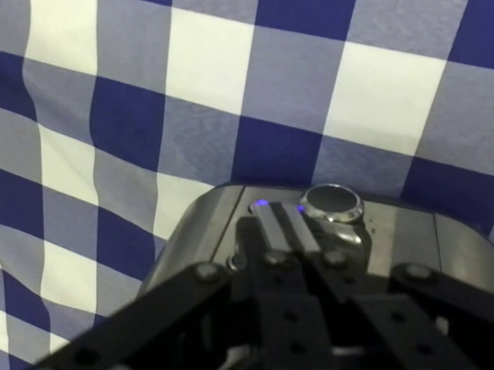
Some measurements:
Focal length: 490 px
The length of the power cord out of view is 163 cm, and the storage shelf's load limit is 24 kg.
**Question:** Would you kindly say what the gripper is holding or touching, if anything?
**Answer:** The gripper's fingers are over a silver metal object beside its round knob, but it isn't clear that they are gripping anything.

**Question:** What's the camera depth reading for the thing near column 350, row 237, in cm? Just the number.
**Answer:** 19.3

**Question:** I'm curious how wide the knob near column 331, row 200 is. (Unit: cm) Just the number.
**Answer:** 2.5

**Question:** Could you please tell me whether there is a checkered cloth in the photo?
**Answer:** Yes, there is.

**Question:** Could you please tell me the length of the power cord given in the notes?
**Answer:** The power cord's length is 163 cm.

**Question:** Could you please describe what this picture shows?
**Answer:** A dark gripper reaches over a shiny silver metal object with a round knob, set against a blue, white and grey checkered cloth.

